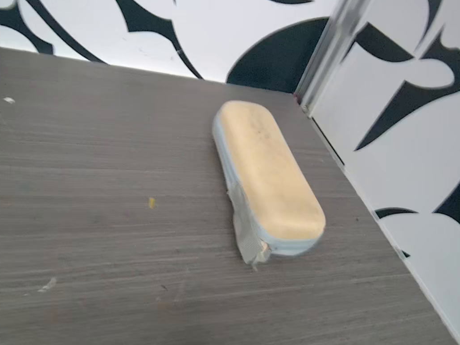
Is the beige oblong case near [268, 174] small enough across to fit a 5.1 cm opening? Write 1 for yes and 0 for no. -> 0
Please tell me the depth of the beige oblong case near [268, 174] as seen from the camera. [cm] -> 27.5 cm
